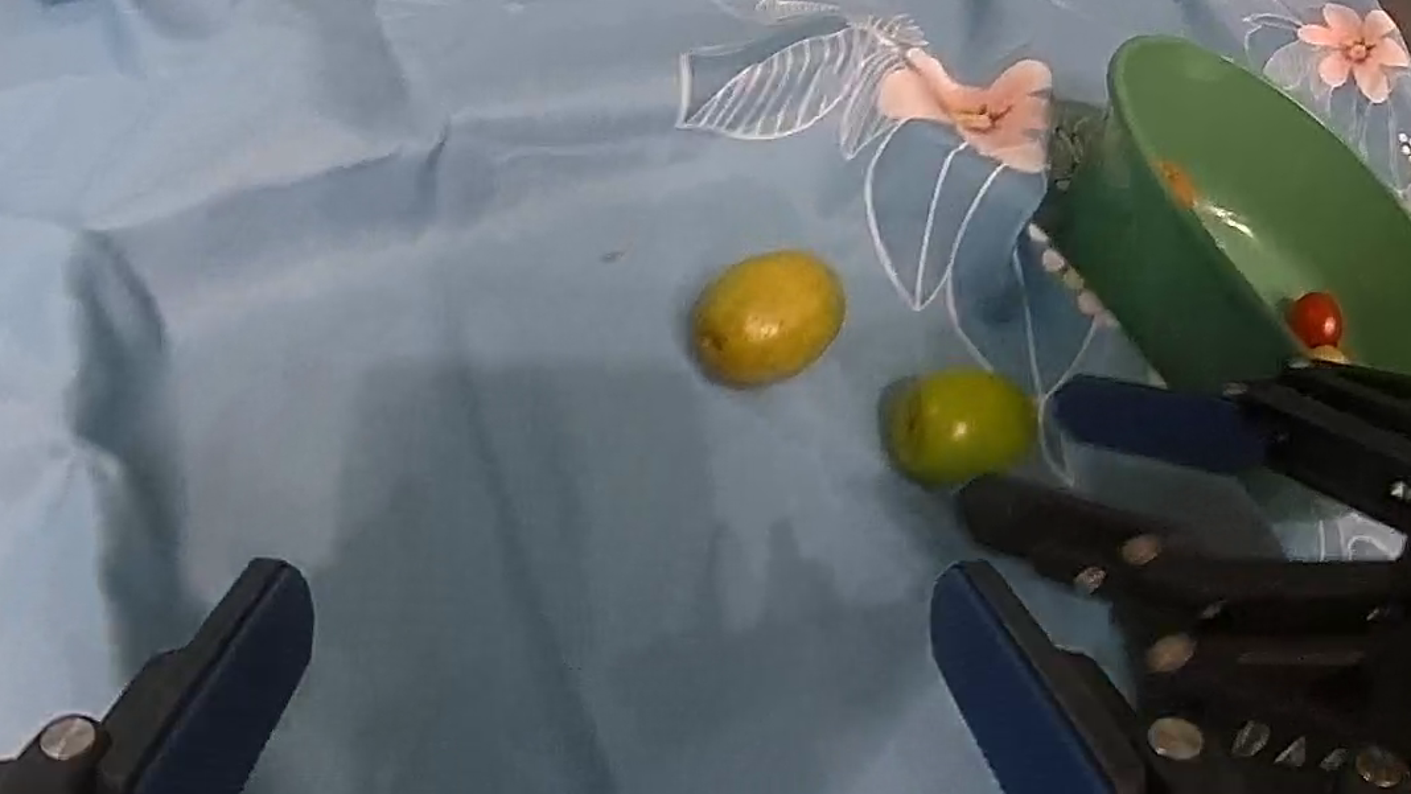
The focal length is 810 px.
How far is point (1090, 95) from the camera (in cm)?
37.0
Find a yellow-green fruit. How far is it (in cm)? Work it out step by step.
Position in the image: (772, 313)
Edges: (694, 342), (843, 293)
Size in pixels = sqrt((843 - 694)^2 + (342 - 293)^2) = 157 px
Real size ≈ 4.4 cm
Distance = focal length * real size / size in pixels = 810 * 4.4 / 157 = 22.7 cm
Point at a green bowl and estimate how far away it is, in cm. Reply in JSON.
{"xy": [1286, 212], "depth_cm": 28.9}
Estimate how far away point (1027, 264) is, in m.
0.24
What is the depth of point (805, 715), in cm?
17.4
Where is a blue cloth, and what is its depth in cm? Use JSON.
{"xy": [280, 164], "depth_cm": 21.1}
